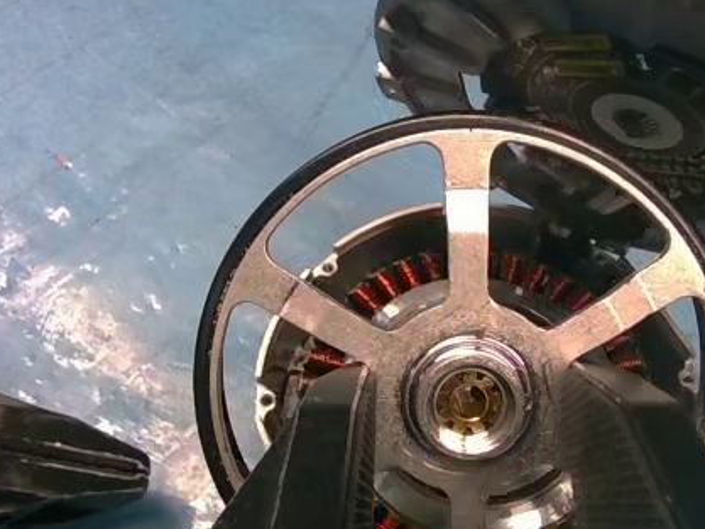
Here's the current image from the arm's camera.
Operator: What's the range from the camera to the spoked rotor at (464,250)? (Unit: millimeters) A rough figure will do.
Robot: 99 mm or so.
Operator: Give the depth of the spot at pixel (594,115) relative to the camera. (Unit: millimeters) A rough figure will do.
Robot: 110 mm or so.
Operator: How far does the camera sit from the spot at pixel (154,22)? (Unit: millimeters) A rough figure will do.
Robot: 251 mm.
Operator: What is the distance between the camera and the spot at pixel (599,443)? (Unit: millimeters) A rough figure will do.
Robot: Close to 78 mm.
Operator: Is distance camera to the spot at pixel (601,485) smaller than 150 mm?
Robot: yes
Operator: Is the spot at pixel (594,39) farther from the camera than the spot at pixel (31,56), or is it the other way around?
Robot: The spot at pixel (31,56), I'd say.
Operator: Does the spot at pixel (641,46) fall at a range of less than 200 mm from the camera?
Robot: yes
